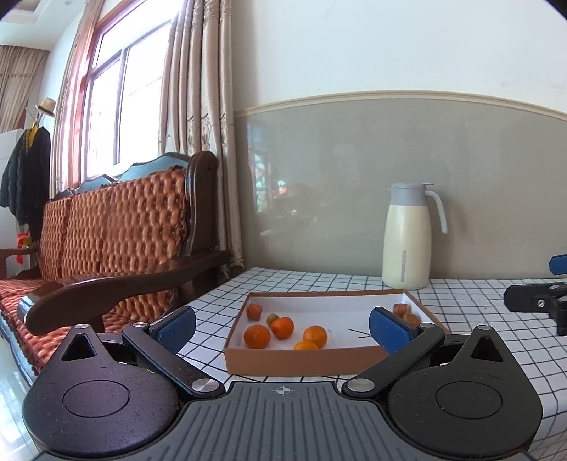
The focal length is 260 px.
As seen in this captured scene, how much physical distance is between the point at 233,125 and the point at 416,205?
65.5 cm

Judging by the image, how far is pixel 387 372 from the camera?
0.215 feet

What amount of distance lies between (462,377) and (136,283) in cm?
58.7

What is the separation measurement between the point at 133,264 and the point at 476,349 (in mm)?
972

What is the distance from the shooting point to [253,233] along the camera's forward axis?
0.935 m

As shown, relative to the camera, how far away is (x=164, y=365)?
67 millimetres

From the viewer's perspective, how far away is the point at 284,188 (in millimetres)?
864

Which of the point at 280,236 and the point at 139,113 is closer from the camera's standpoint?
the point at 280,236

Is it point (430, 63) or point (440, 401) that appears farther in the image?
point (430, 63)

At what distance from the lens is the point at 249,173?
0.902 m

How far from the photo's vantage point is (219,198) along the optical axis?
0.890 m

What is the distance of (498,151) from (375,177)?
0.428 m

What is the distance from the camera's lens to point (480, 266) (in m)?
0.655

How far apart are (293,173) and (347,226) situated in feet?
0.806

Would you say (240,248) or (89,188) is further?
(89,188)

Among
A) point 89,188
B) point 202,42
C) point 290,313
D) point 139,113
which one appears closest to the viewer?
point 290,313

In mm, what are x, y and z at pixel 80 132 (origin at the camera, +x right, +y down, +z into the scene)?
(-1572, -878, 1467)

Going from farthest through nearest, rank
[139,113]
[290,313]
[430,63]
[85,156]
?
[85,156]
[139,113]
[430,63]
[290,313]

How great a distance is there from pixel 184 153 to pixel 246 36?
22.15 inches

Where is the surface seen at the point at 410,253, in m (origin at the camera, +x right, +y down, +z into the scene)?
(0.320, 0.021, 0.608)

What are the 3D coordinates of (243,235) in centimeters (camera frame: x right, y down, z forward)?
(-14.3, -3.3, 95.1)

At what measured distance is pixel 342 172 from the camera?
2.570 ft

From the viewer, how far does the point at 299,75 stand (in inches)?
31.03
